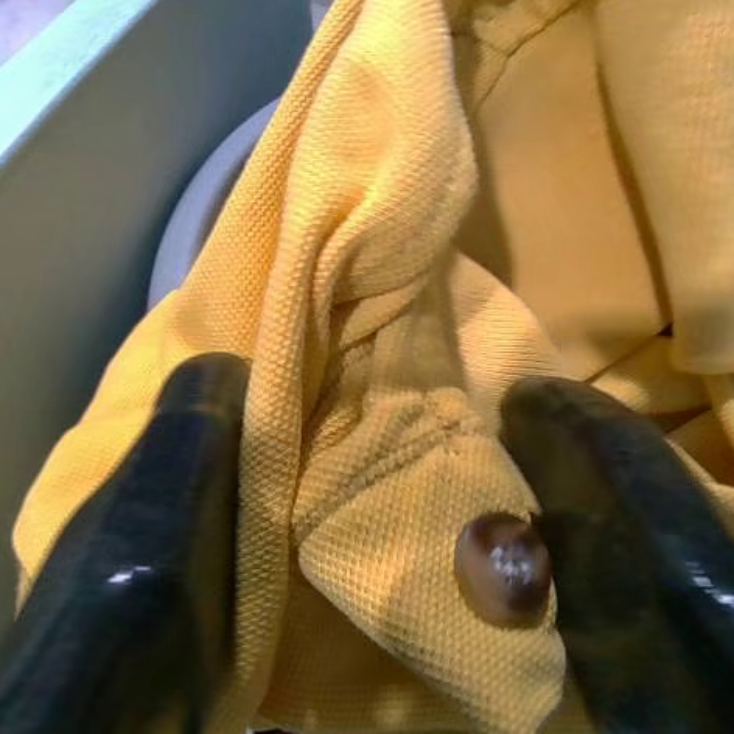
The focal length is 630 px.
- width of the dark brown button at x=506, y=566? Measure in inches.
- 0.4 in
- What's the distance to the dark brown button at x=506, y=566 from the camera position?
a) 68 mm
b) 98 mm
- a
